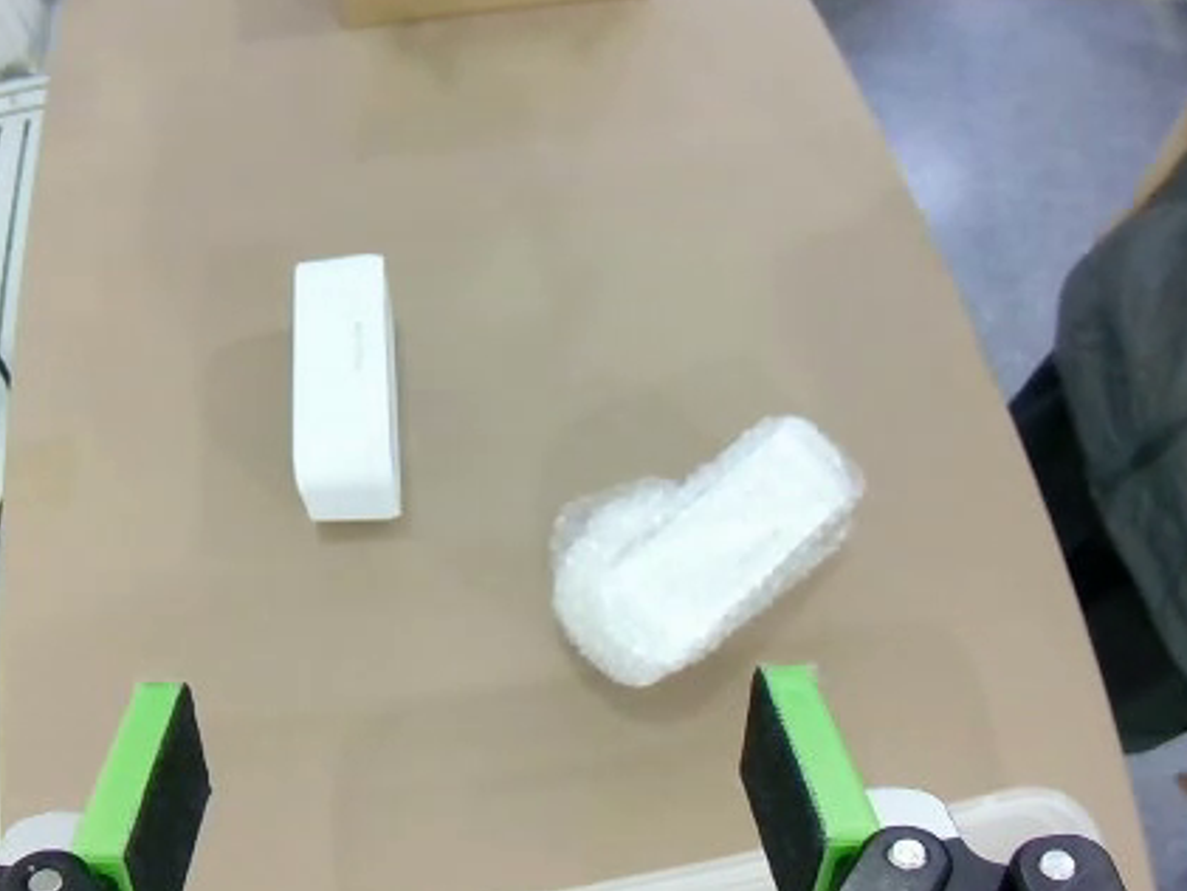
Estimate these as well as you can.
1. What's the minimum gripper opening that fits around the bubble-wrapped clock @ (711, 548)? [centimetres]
7.2 centimetres
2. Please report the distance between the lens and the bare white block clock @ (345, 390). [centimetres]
50.2 centimetres
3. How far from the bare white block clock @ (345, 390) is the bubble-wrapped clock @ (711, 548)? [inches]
7.5 inches
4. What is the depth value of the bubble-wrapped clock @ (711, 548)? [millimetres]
443 millimetres
